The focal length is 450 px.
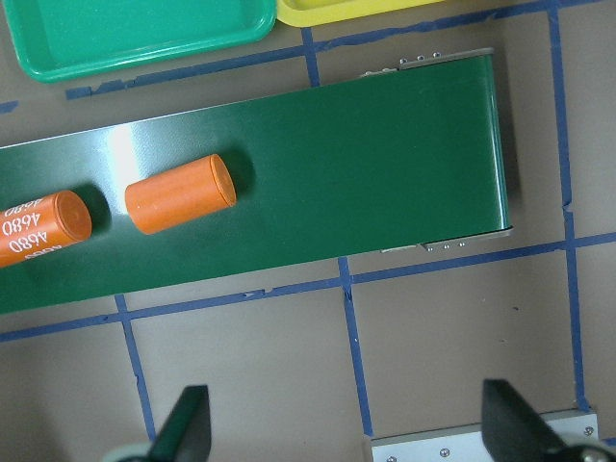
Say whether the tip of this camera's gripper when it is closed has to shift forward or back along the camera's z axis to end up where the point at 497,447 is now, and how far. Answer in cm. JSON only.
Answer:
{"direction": "back", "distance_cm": 2.6}

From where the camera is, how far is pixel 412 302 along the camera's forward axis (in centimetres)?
48.1

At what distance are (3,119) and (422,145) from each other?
41.9 cm

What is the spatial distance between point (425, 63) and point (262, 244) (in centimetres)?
20.7

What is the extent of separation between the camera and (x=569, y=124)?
445mm

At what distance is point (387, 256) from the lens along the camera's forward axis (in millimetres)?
472

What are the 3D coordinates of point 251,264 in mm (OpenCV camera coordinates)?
(-52, 30, 402)

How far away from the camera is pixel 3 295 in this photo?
41.4 centimetres

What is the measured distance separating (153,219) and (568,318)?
0.435 m

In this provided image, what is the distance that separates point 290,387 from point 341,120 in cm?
29.8

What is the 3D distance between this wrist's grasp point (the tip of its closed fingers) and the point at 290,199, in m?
0.250

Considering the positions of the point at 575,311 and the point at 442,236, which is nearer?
the point at 442,236

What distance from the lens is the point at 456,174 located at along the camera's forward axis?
385mm

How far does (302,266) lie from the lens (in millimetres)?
475

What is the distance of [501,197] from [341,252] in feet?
0.482

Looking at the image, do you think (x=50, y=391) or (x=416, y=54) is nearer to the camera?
(x=416, y=54)

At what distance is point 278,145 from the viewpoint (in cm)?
38.6

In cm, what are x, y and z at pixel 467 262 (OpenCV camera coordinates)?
(16.6, 3.3, 47.2)

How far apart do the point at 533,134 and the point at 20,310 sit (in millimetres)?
524

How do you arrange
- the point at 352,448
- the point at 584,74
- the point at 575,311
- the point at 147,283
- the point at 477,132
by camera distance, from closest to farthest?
the point at 477,132 → the point at 147,283 → the point at 584,74 → the point at 575,311 → the point at 352,448

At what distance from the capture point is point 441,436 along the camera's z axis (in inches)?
19.60

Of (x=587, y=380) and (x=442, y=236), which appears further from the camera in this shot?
(x=587, y=380)

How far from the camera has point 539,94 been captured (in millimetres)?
441

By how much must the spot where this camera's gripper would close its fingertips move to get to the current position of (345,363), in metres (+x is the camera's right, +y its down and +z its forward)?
(0.027, 0.088, 0.334)

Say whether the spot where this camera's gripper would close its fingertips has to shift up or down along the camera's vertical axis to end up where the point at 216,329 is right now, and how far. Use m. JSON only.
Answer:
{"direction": "down", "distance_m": 0.050}

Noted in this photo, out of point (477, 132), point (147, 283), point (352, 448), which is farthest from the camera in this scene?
point (352, 448)

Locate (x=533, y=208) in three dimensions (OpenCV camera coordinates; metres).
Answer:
(0.230, -0.023, 0.461)
